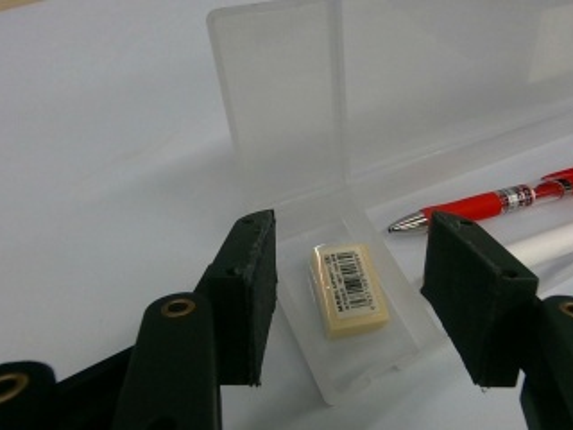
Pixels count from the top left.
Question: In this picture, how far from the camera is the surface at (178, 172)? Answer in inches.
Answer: 7.5 in

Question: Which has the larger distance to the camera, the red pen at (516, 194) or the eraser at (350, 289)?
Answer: the red pen

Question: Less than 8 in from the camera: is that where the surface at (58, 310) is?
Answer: yep

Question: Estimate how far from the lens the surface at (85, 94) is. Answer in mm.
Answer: 218 mm

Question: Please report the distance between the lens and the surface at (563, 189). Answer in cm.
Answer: 17.9 cm

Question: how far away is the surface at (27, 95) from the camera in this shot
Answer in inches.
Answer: 8.5 in

